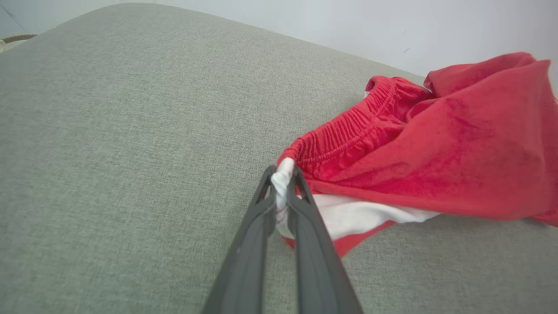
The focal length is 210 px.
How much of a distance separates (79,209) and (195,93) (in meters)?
0.114

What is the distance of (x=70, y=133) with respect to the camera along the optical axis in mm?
135

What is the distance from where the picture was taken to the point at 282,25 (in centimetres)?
49.0

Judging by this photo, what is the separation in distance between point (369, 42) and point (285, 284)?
0.564 m

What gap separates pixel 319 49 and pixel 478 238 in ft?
0.962

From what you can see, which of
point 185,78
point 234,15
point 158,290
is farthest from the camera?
point 234,15

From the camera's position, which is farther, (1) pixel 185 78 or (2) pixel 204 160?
(1) pixel 185 78

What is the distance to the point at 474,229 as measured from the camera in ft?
0.533

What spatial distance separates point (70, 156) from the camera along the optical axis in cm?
12.6

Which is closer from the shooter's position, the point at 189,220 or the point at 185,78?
the point at 189,220

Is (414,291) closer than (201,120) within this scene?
Yes

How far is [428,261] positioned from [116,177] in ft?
0.674

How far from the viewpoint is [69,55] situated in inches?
7.38

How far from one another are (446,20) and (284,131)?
1.830 ft

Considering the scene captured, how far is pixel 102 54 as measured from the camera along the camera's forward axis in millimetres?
194

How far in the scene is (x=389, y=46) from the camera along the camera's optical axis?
1.688 feet

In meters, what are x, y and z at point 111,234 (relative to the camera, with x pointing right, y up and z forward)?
(-0.087, -0.044, 0.108)

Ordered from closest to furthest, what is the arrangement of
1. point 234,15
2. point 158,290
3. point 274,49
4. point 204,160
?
point 158,290
point 204,160
point 274,49
point 234,15

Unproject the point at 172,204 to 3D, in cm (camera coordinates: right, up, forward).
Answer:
(-6.2, -3.1, 12.4)

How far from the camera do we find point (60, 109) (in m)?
0.145

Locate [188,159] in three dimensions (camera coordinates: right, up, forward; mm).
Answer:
(-60, -6, 142)

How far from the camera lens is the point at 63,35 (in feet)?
0.689

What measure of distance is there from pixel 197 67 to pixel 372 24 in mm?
457
